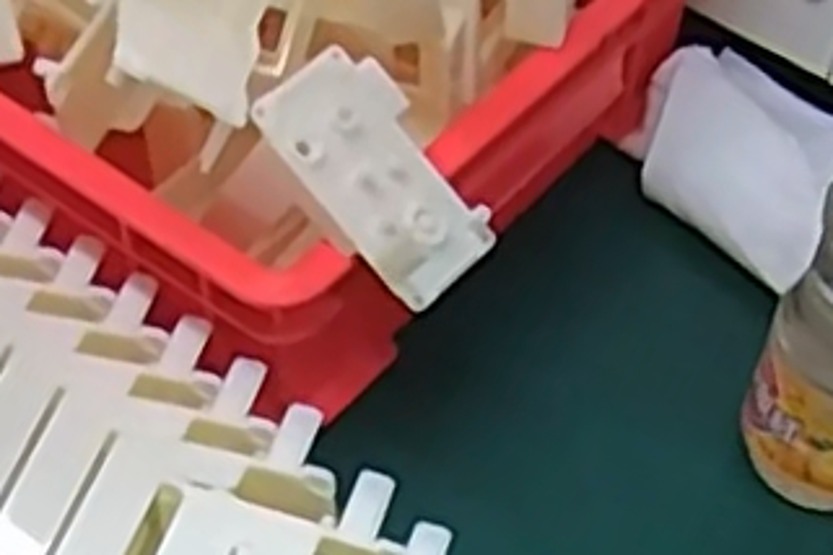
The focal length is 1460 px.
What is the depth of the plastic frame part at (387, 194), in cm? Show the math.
Opposite edges: (298, 69), (453, 283)
Real size ≈ 8.1 cm
Apparent size = √((453 − 298)² + (283 − 69)²) = 264 px
Depth = focal length × real size / apparent size = 1460 × 8.1 / 264 = 44.8 cm
